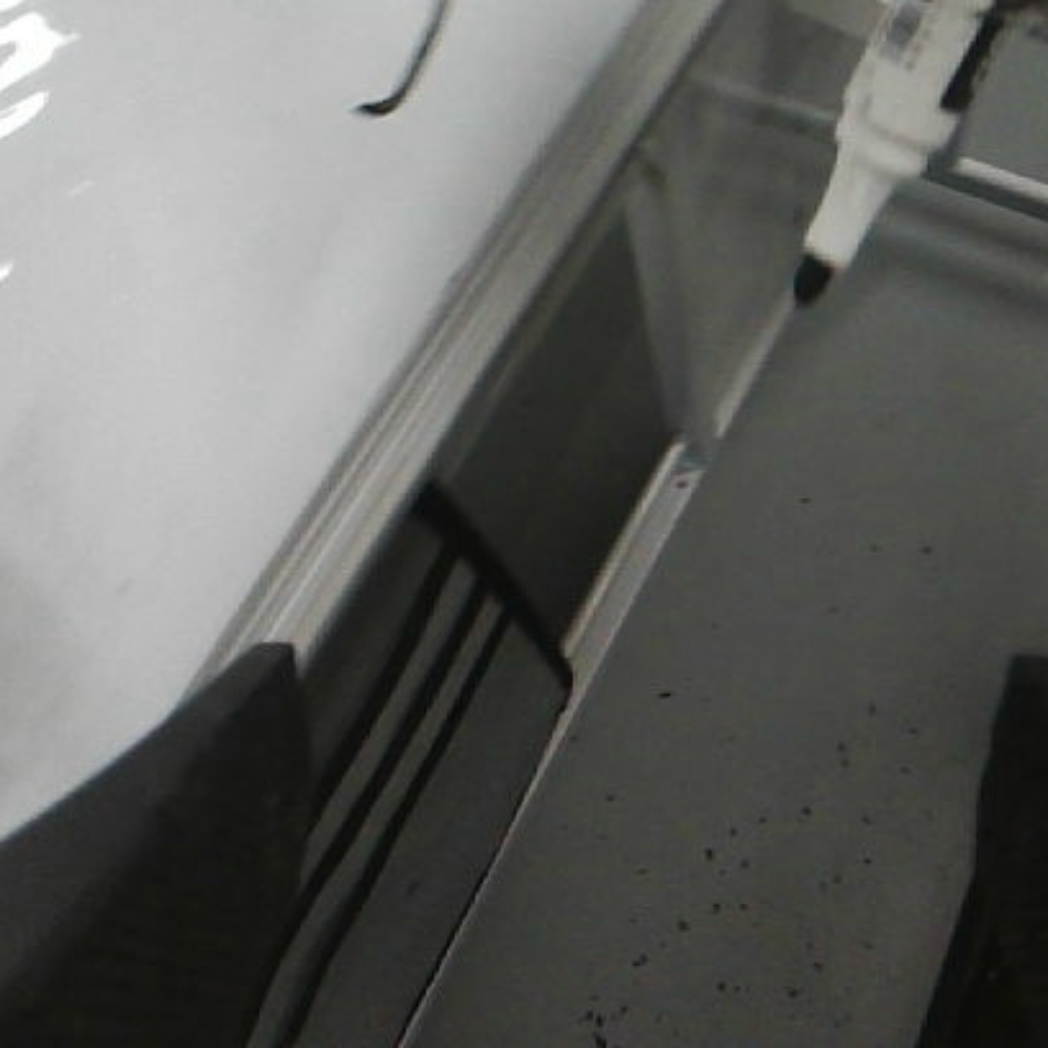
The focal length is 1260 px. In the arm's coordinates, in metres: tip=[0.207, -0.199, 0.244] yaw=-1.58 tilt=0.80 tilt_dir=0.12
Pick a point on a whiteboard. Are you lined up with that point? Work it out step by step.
Whiteboard: pixel (139, 265)
Going straight down, the gripper lands at: (770, 944)
Error right in the image: about -0.108 m
Error up in the image: about 0.102 m
Image right, in the arm's axes = (cos(yaw), sin(yaw)) = (cos(-1.58), sin(-1.58)) = (-0.009, -1.000)
Image up, in the arm's axes = (-sin(yaw), cos(yaw)) = (1.000, -0.009)
Move = error right * image right + error up * image up = -0.108 * (-0.009, -1.000) + 0.102 * (1.000, -0.009) = (0.103, 0.107) m
New position = tip + move = (0.207, -0.199) + (0.103, 0.107) = (0.310, -0.092) m
Distance to move = sqrt(0.103^2 + 0.107^2) = 0.149 m
Lined up (within 0.02 m)? 0.149 >= 0.02, so no
